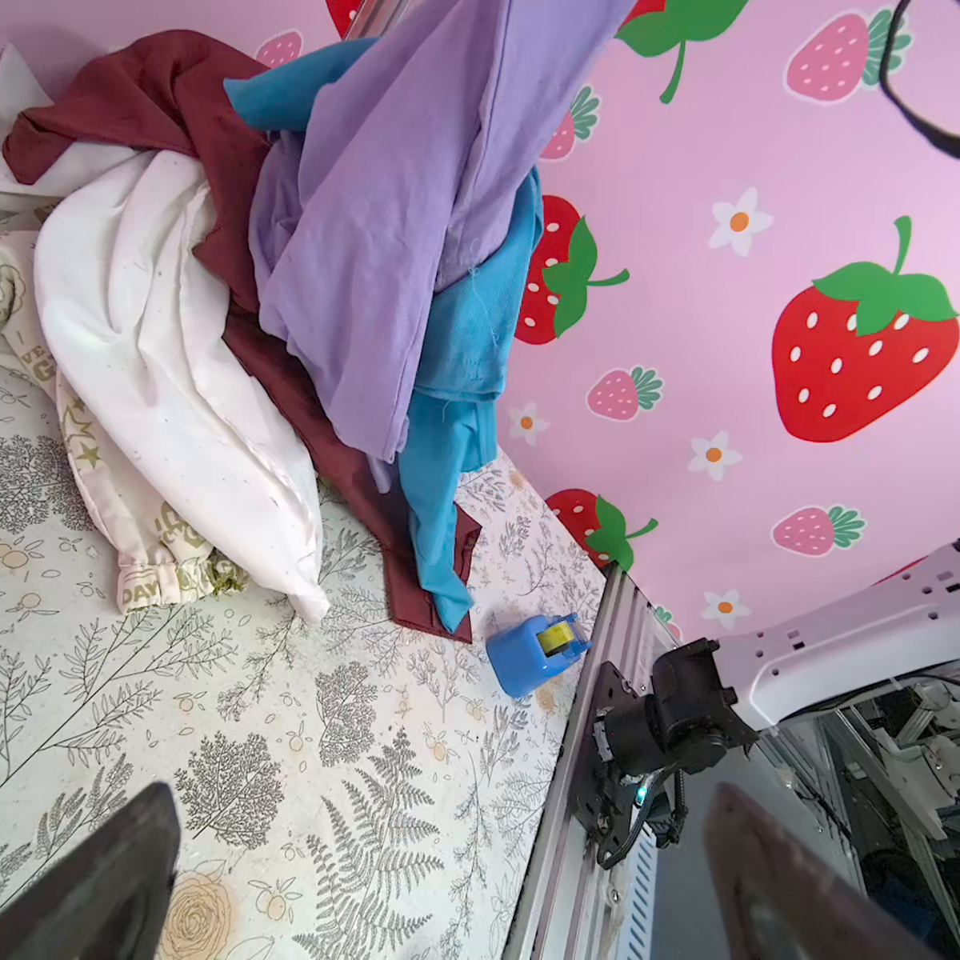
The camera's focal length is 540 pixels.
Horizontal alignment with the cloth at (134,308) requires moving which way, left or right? left
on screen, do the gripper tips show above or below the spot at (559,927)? above
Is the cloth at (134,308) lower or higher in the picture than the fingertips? higher
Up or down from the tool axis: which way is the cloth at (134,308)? up
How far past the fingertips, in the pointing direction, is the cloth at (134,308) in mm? 283
